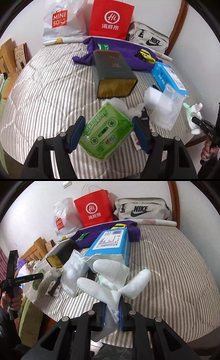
the cassette at (106, 134) depth: 9.4 centimetres.
the purple cloth garment at (124, 52) depth: 35.1 centimetres.
pixel (61, 78) depth: 20.2 centimetres.
the striped grey-and-white quilted bedspread at (45, 88) depth: 17.4 centimetres.
pixel (132, 161) depth: 12.1 centimetres.
the blue cardboard tissue box at (168, 77) depth: 21.7 centimetres.
